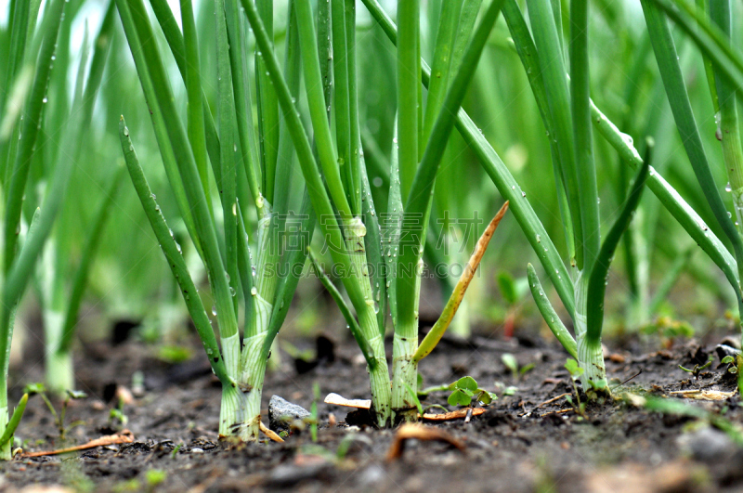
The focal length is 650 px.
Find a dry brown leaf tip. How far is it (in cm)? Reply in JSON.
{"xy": [422, 436], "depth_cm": 20.1}
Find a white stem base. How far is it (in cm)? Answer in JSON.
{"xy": [583, 347], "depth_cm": 25.2}
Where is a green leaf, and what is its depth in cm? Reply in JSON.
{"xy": [173, 256], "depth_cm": 24.6}
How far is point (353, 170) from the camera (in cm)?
26.3
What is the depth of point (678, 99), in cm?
24.7
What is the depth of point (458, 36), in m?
0.259
